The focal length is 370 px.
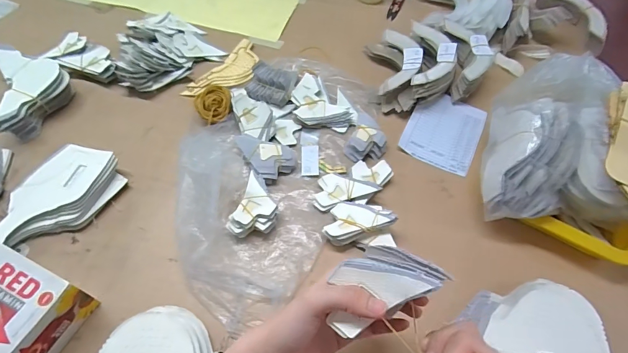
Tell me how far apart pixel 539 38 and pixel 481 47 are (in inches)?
9.08

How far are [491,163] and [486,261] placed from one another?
0.12m

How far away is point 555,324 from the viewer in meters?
0.38

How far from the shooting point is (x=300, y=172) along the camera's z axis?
1.651 ft

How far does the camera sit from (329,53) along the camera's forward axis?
66.0cm

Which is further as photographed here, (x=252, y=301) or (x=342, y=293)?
(x=252, y=301)

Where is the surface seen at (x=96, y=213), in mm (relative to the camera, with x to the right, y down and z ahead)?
(-265, 45, 447)

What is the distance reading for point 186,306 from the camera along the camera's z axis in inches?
15.85

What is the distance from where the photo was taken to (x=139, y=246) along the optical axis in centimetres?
43.7

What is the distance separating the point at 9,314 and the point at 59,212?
5.31 inches

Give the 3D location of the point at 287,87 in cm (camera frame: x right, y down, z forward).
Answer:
(-3.9, -13.4, 54.8)

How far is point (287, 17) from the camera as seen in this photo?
0.70 metres

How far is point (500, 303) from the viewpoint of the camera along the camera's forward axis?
0.39 metres

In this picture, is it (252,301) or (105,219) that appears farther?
(105,219)

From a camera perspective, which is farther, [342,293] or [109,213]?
[109,213]

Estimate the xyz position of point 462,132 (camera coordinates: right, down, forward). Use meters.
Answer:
(0.226, -0.067, 0.558)

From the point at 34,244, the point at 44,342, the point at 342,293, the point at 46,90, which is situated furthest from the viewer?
the point at 46,90

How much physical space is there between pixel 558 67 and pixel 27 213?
669 millimetres

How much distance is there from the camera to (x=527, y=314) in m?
0.39

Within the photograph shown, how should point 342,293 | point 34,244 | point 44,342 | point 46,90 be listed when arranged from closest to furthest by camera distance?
point 342,293 → point 44,342 → point 34,244 → point 46,90

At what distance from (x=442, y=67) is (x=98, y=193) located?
509mm

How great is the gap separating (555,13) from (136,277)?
2.553ft

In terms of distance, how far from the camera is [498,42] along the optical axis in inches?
26.32
